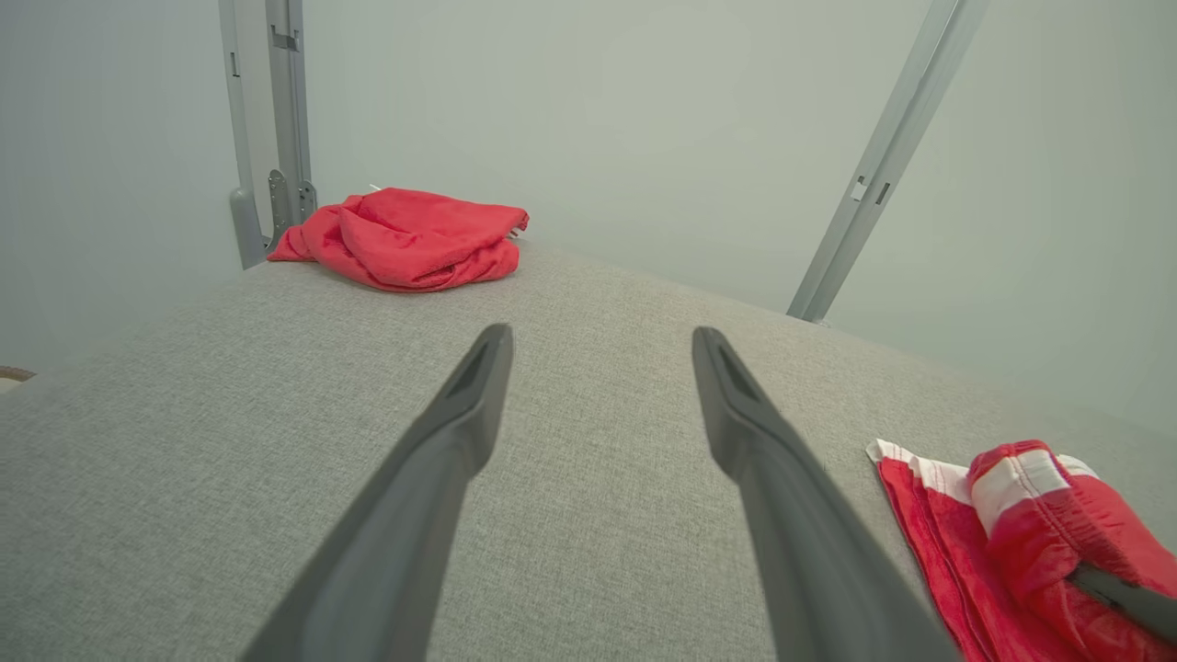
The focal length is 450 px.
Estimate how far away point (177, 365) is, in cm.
26.4
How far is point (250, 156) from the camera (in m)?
0.75
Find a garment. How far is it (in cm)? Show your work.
Location: (406, 240)
Edges: (304, 223), (517, 260)
Size in the image = sqrt((517 - 304)^2 + (260 - 223)^2) = 216 px
Actual size: about 18.7 cm
Distance = focal length * actual size / size in the image = 450 * 18.7 / 216 = 39.0 cm
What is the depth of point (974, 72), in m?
0.61
